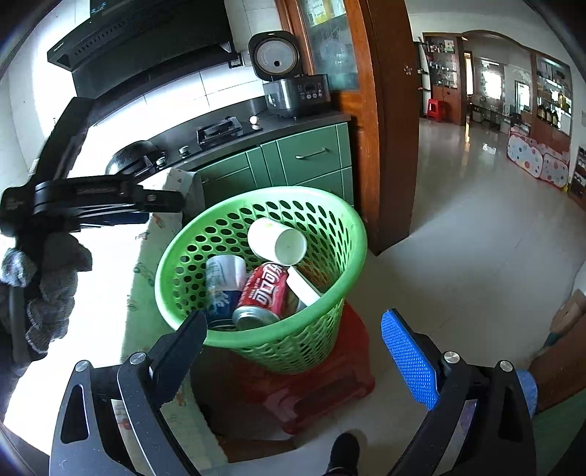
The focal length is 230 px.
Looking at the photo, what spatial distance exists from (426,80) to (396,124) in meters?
4.214

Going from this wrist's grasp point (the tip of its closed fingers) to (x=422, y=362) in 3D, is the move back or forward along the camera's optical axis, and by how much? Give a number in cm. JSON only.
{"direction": "back", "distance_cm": 6.4}

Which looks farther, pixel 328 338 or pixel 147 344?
pixel 328 338

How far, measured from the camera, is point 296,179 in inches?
35.00

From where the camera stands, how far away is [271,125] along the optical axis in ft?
2.646

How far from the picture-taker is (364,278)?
1113 mm

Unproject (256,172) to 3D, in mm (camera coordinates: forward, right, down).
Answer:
(805, -131, -287)

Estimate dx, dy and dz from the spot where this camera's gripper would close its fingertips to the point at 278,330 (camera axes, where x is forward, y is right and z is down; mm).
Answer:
(43, -11, 28)

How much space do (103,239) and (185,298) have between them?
0.925ft

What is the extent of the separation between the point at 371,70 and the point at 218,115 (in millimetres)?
821

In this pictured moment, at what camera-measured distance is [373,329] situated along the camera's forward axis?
902 mm

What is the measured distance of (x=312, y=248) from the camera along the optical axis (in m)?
0.390

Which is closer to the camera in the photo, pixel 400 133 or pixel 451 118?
pixel 400 133

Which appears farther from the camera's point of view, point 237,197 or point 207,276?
point 237,197

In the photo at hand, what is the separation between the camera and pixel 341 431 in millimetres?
616

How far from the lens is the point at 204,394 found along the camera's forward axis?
78.1cm

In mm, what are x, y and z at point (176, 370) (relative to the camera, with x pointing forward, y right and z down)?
(72, -46, 48)

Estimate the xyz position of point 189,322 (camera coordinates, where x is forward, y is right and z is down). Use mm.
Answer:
(93, -47, 34)

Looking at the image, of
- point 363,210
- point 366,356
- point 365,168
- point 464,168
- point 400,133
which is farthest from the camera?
point 464,168

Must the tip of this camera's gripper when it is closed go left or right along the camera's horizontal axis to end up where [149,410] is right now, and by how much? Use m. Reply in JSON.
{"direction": "left", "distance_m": 0.042}

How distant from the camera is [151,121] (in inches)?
35.27

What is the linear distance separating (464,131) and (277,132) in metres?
4.313

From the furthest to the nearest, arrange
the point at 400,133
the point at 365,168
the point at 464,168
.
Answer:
the point at 464,168
the point at 365,168
the point at 400,133

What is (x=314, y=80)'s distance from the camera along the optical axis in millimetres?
741

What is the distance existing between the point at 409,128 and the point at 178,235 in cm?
98.2

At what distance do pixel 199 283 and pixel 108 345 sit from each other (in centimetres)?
18.2

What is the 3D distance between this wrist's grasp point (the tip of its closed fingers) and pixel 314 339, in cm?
15.0
